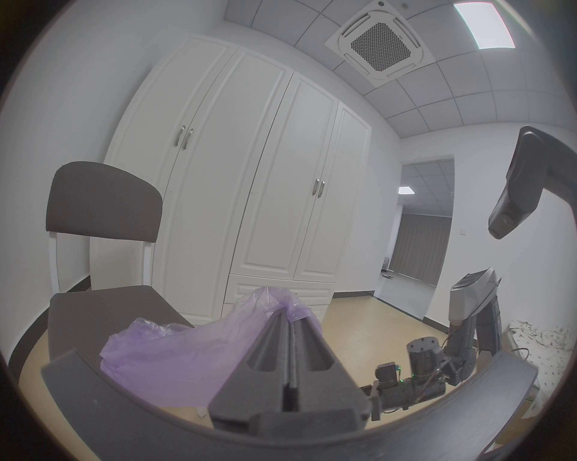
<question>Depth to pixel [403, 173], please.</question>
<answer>3.31 metres.</answer>
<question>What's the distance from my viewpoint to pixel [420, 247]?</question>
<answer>5.24 metres.</answer>
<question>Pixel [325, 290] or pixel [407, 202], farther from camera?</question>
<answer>Pixel [407, 202].</answer>
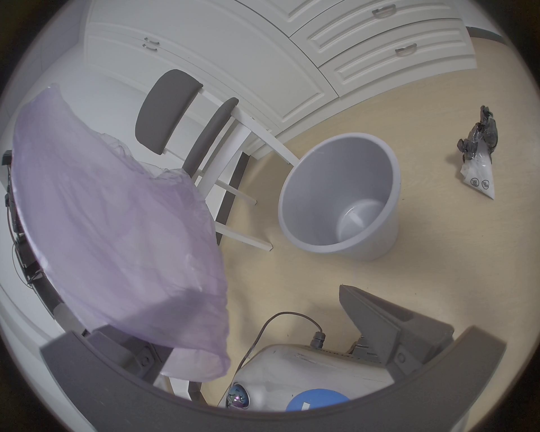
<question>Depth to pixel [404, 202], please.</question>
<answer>0.30 metres.</answer>
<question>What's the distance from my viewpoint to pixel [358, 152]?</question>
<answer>0.24 metres.</answer>
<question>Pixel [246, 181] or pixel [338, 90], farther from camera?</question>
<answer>Pixel [246, 181].</answer>
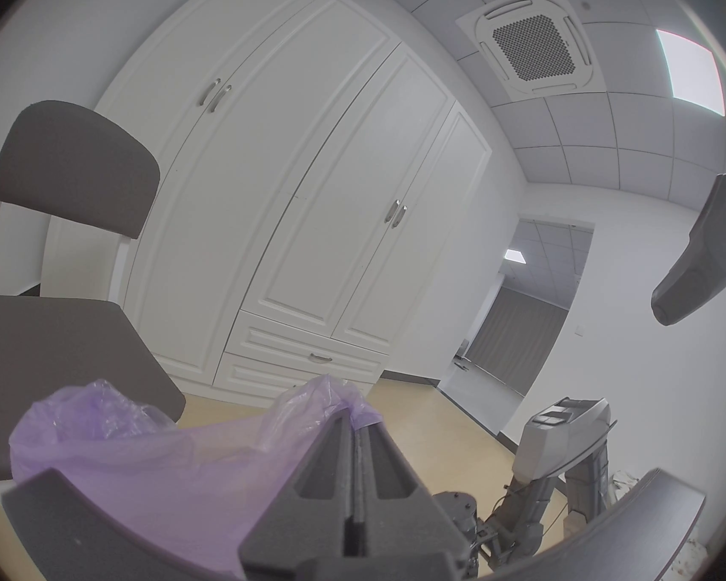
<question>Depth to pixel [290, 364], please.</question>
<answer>0.88 metres.</answer>
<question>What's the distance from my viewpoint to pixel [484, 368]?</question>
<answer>6.14 metres.</answer>
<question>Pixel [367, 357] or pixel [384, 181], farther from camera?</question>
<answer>Pixel [367, 357].</answer>
